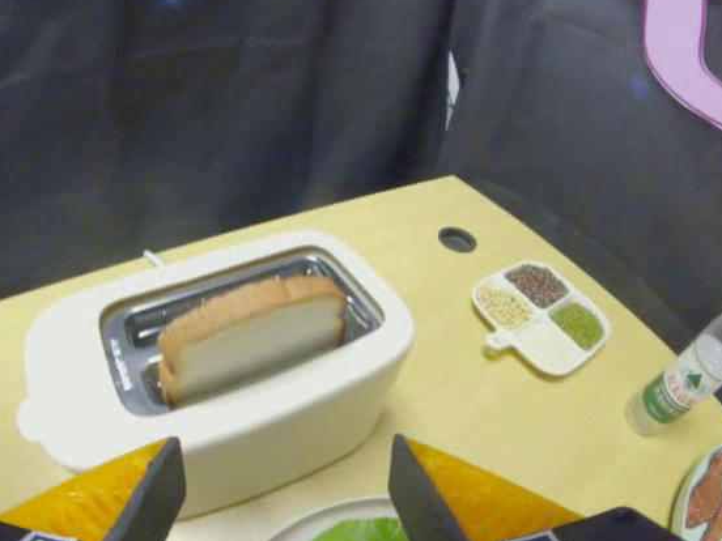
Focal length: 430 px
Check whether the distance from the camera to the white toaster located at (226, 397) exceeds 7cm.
Yes.
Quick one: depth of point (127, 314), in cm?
21.1cm.
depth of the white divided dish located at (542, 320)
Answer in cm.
46.0cm.
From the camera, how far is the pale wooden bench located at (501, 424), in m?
0.370m.
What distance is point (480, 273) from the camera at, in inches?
21.2in.
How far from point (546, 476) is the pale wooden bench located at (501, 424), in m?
0.076m.
